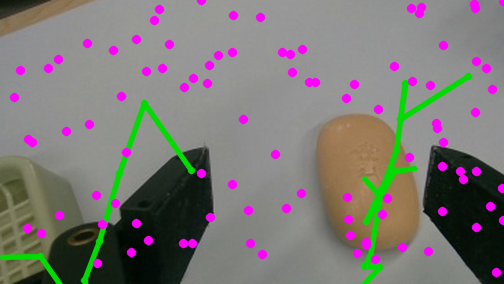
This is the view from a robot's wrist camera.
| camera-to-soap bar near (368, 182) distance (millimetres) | 174 |
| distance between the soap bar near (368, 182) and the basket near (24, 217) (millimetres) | 202 |
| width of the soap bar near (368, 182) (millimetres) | 58 |
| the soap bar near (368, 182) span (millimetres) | 89 |
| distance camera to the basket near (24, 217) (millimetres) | 174 |
